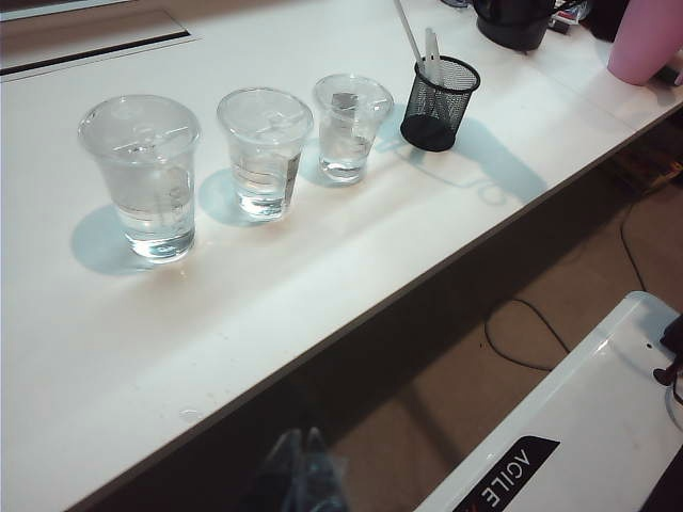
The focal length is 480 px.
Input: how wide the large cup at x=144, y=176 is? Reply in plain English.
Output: Close to 3.2 inches.
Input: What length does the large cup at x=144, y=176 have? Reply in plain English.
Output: It measures roughly 6.3 inches.
